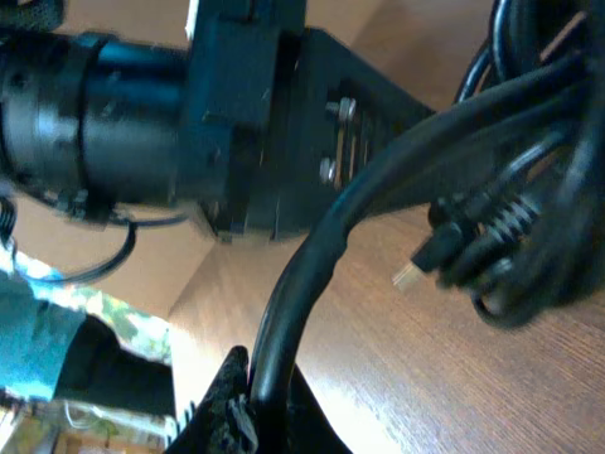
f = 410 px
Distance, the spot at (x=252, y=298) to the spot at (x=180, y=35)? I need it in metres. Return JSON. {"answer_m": 0.48}
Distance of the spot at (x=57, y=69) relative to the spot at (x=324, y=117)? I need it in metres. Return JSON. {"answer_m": 0.08}
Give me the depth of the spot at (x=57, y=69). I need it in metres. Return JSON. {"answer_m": 0.11}
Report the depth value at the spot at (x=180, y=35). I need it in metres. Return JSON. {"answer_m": 0.70}
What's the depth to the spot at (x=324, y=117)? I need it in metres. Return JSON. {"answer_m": 0.13}
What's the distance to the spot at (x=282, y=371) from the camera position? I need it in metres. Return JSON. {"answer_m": 0.07}
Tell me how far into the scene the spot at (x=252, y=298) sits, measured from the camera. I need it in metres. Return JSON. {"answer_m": 0.58}
